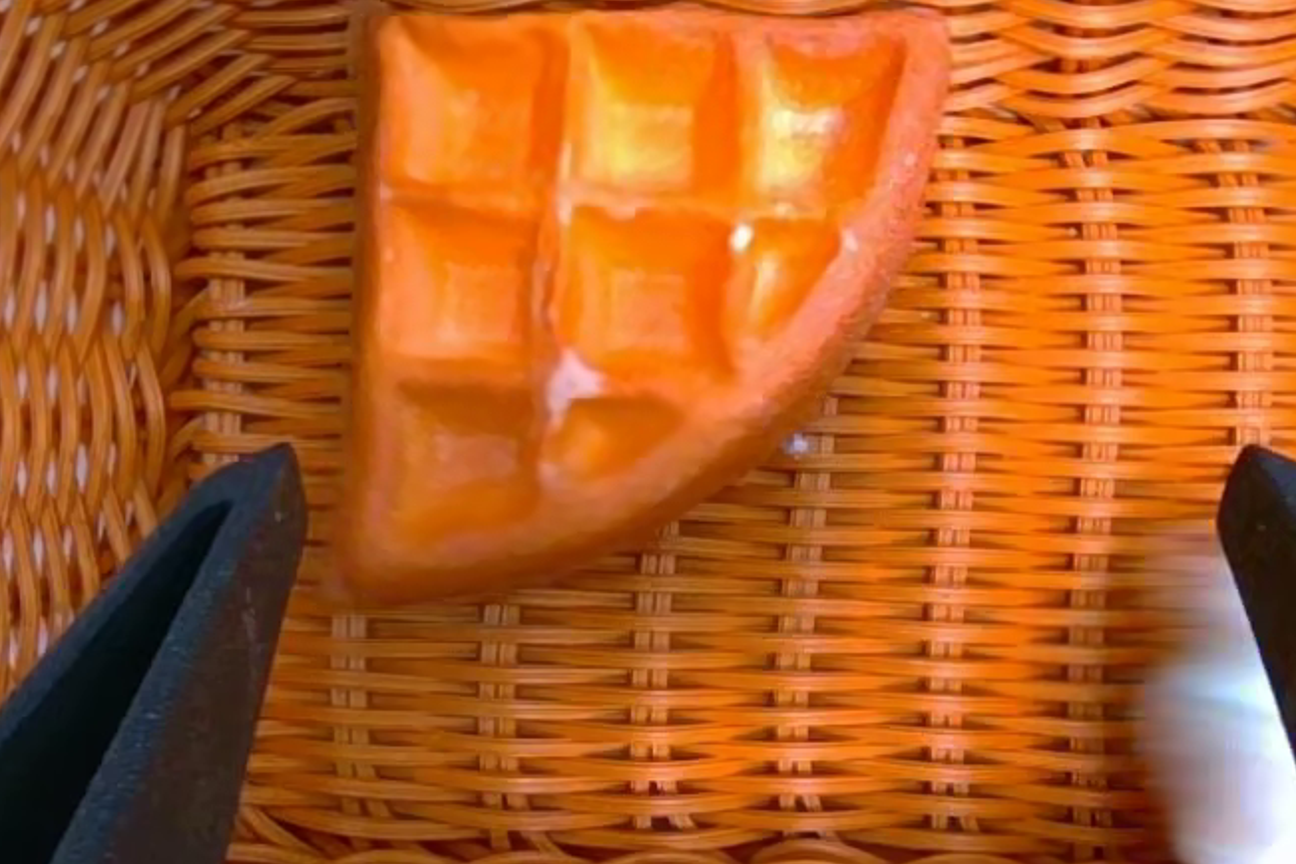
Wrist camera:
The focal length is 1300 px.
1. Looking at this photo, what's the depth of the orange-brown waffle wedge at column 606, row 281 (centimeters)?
17.0
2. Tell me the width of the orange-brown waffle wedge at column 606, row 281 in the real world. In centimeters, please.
6.9
